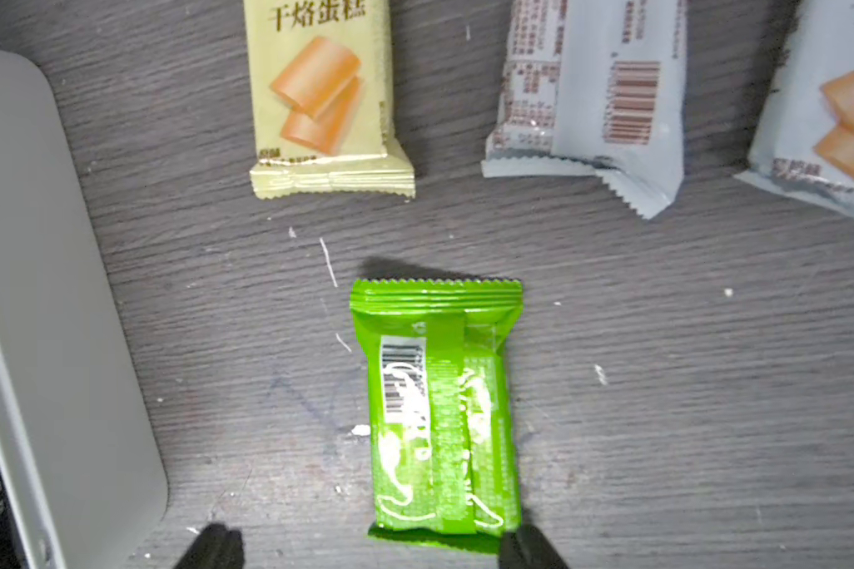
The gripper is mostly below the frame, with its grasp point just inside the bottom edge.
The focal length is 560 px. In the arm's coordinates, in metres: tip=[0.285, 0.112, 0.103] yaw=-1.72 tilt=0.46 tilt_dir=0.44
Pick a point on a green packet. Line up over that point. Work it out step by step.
Green packet: at (434, 329)
Going straight down, the gripper lands at: (460, 384)
Gap right in the image ≈ -0.009 m
Gap up in the image ≈ 0.015 m
Image right, in the arm's axes = (cos(yaw), sin(yaw)) = (cos(-1.72), sin(-1.72)) = (-0.149, -0.989)
Image up, in the arm's axes = (-sin(yaw), cos(yaw)) = (0.989, -0.149)
Move = gap right × image right + gap up × image up = -0.009 × (-0.149, -0.989) + 0.015 × (0.989, -0.149) = (0.016, 0.007) m
Target = tip + move = (0.285, 0.112) + (0.016, 0.007) = (0.301, 0.119) m
Distance to move = √(0.016² + 0.007²) = 0.017 m
Lined up already (within 0.02 m)? 0.017 < 0.02, so yes
